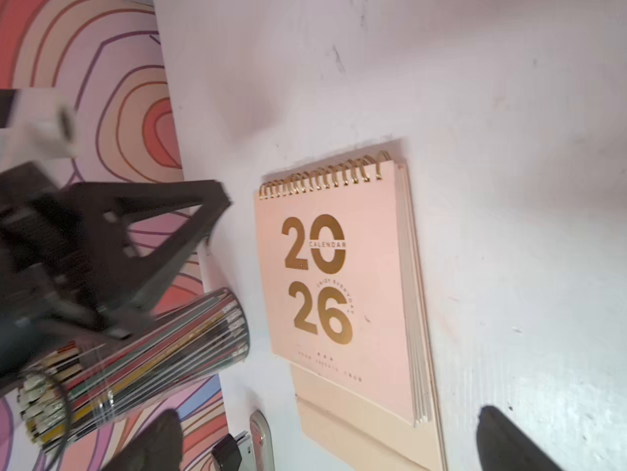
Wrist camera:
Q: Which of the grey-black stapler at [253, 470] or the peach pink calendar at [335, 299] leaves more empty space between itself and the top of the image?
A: The grey-black stapler.
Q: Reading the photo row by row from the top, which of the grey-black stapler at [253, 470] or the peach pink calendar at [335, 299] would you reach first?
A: The peach pink calendar.
